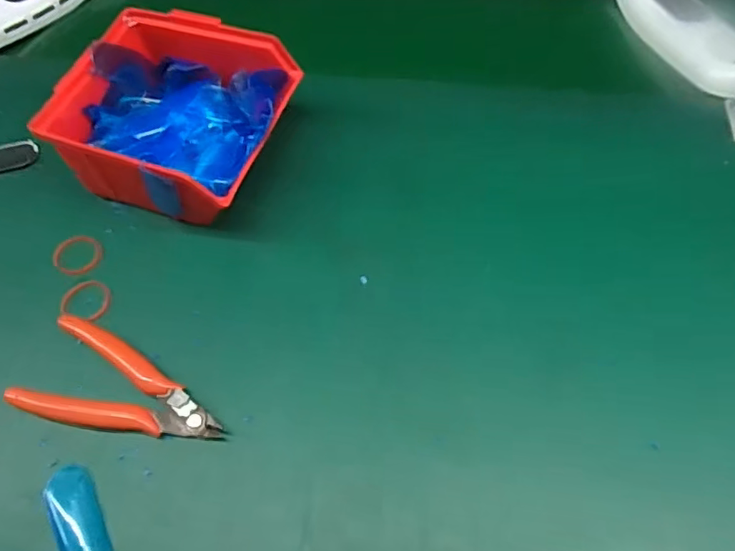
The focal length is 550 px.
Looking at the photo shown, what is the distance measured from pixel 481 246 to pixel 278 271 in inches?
5.01

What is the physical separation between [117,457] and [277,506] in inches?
3.57

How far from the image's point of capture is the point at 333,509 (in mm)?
271

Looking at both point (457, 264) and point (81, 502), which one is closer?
point (81, 502)

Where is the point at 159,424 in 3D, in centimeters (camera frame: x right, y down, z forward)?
(-11.2, 8.0, 28.4)

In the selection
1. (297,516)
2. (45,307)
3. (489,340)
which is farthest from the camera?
(45,307)

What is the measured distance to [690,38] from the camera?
0.424 metres

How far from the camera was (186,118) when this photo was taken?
1.206 feet

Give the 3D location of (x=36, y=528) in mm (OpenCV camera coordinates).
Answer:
(-169, 129, 264)

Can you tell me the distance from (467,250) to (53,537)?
27.6 cm

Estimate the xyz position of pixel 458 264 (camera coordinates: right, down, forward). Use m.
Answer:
(0.055, -0.007, 0.340)

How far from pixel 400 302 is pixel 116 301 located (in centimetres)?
17.8

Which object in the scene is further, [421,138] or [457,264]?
[421,138]

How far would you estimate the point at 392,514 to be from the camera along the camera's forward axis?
270 millimetres

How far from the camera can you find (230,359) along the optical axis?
30.7cm

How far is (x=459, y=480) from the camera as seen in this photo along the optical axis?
0.918ft

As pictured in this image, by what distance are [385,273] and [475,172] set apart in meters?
0.097

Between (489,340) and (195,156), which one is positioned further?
(195,156)

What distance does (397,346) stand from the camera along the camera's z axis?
12.38 inches

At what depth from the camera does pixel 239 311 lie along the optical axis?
324 millimetres

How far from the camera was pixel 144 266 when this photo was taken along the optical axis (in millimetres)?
341

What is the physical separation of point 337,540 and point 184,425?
3.86 inches

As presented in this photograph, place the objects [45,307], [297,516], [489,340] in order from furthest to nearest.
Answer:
[45,307]
[489,340]
[297,516]
